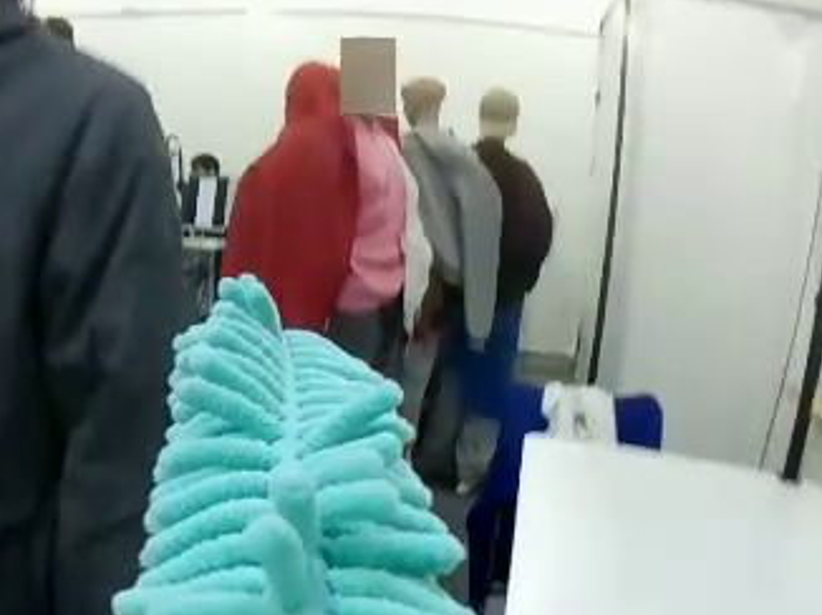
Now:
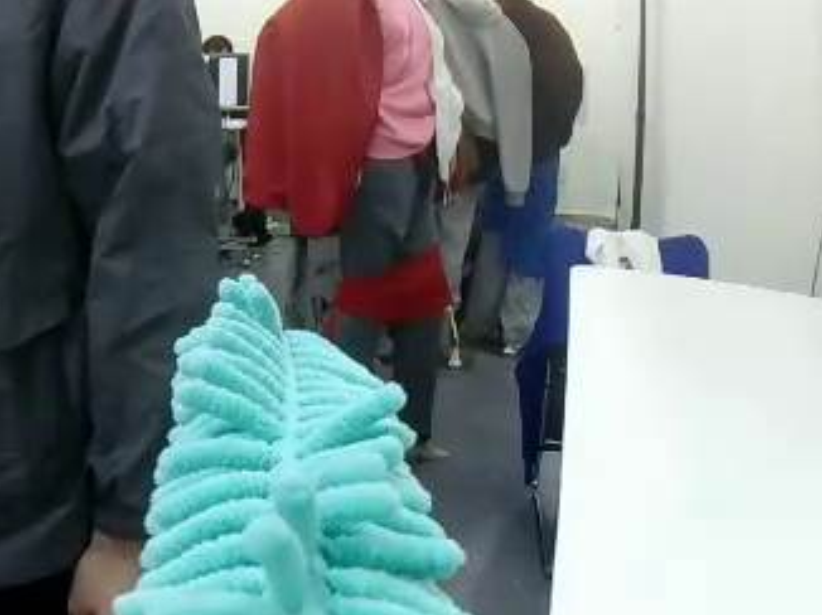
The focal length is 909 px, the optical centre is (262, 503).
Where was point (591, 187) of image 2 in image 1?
[553, 326]
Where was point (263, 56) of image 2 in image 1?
[243, 199]
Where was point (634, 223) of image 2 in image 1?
[591, 373]
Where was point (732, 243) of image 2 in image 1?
[687, 404]
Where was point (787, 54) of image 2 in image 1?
[755, 212]
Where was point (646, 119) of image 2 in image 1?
[611, 272]
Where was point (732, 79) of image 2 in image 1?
[699, 235]
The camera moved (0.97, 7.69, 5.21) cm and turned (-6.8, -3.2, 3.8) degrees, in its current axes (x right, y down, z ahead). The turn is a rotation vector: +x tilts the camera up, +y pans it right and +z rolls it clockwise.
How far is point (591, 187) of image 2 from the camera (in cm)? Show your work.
Same point in image 1: (553, 326)
Lens distortion: too large to triangulate
Estimated depth ≈ 509.2 cm
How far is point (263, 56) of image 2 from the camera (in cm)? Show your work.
Same point in image 1: (243, 199)
Lens distortion: too large to triangulate
Estimated depth ≈ 204.6 cm
